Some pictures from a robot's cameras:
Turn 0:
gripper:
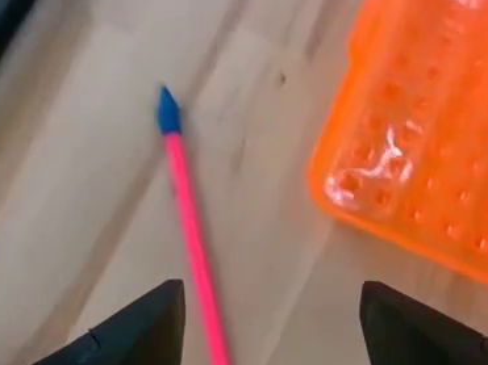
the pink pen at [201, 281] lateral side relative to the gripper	Left.
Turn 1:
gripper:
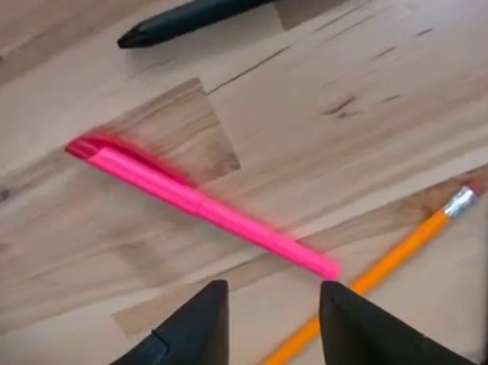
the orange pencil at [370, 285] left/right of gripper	Right.
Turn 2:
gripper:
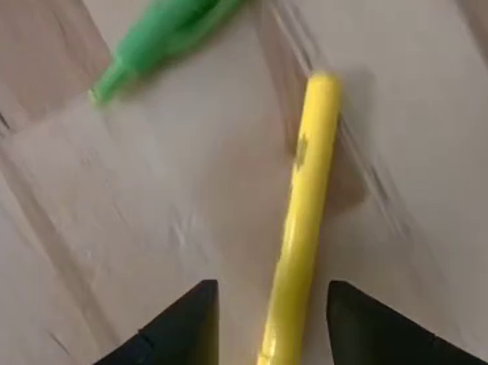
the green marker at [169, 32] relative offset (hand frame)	Left by 0.03 meters; up by 0.07 meters; forward by 0.03 meters.
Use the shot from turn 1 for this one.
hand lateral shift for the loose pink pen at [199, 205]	Left by 0.03 meters.
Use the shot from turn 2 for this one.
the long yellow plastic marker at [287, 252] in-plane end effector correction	Right by 0.00 meters; up by 0.01 meters.
